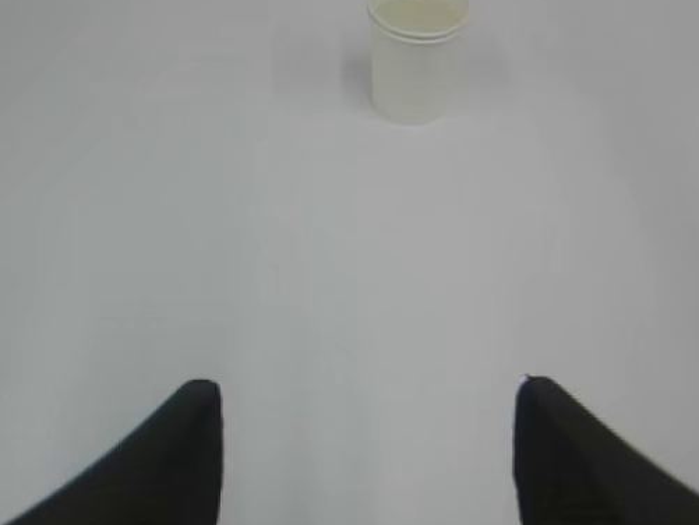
what depth is the point at (x=423, y=249) at
Report lengths in meters. Return JSON.
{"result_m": 0.438}
what depth is the point at (x=399, y=152) at
Report lengths in meters. Return JSON.
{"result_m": 0.490}
what depth is the point at (x=399, y=387) at
Report lengths in meters. Return JSON.
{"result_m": 0.378}
what depth is the point at (x=447, y=342) at
Report lengths in meters. Return JSON.
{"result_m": 0.396}
